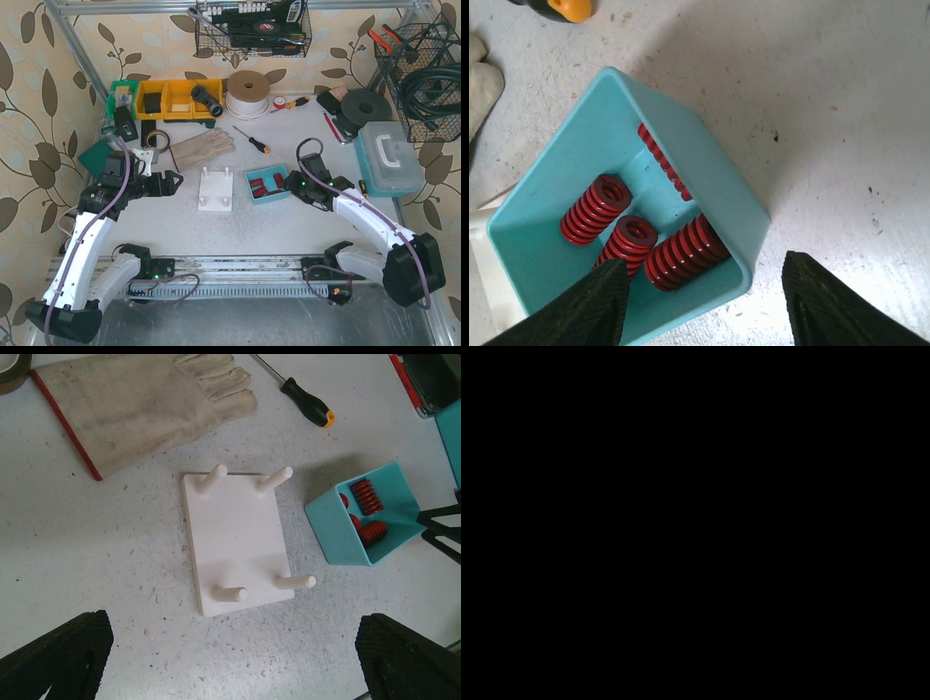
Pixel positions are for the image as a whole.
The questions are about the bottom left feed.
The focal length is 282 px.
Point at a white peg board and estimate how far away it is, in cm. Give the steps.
Position in the image: (234, 541)
Endpoints: (231, 473), (259, 606)
Apparent size = sqrt((259 - 231)**2 + (606 - 473)**2) = 136 px
True size ~ 16.0 cm
Depth = focal length * true size / apparent size = 282 * 16.0 / 136 = 33.2 cm
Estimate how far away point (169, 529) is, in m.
0.312
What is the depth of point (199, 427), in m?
0.332
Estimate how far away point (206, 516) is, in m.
0.319
